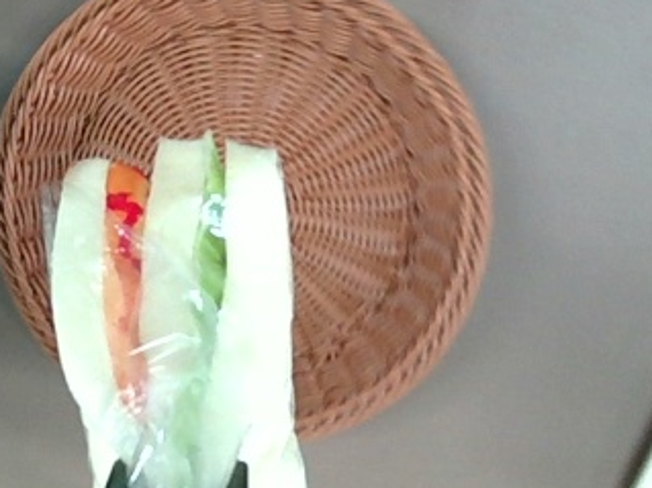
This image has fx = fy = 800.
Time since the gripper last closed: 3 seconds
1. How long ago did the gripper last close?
The gripper last closed 3 seconds ago.
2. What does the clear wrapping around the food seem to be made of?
Thin, clear plastic
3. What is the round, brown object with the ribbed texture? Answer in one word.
Basket
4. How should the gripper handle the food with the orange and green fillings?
Hold it gently so the soft bread doesn't get squashed.
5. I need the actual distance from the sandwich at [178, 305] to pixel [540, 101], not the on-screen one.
The distance is about 38.5 centimeters.
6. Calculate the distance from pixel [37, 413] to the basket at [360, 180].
The distance is about 28.8 centimeters.
